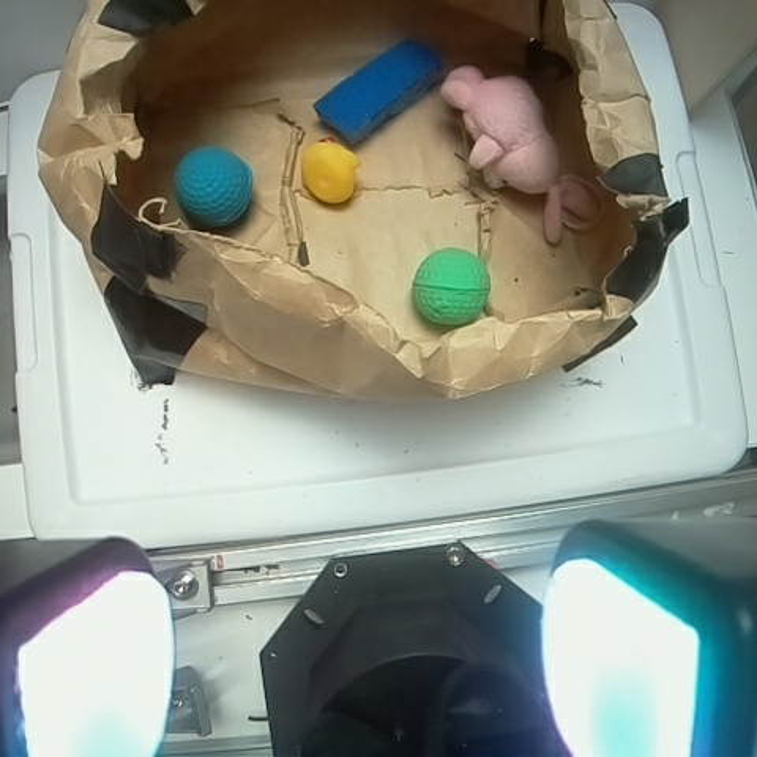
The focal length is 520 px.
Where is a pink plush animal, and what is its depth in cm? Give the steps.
Pixel: (514, 153)
Endpoints: (463, 66), (562, 225)
Apparent size = sqrt((562 - 463)^2 + (225 - 66)^2) = 187 px
Real size: about 10.1 cm
Depth = focal length * real size / apparent size = 520 * 10.1 / 187 = 28.1 cm
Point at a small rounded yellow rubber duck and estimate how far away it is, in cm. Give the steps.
Pixel: (328, 164)
Endpoints: (321, 201), (335, 143)
Apparent size = sqrt((335 - 321)^2 + (201 - 143)^2) = 60 px
Real size: about 3.1 cm
Depth = focal length * real size / apparent size = 520 * 3.1 / 60 = 26.9 cm
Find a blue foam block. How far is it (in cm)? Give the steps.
Pixel: (391, 82)
Endpoints: (329, 126), (435, 51)
Apparent size = sqrt((435 - 329)^2 + (126 - 51)^2) = 130 px
Real size: about 7.4 cm
Depth = focal length * real size / apparent size = 520 * 7.4 / 130 = 29.6 cm
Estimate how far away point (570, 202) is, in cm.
28.6
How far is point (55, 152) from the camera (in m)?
0.208
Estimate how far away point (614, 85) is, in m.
0.194
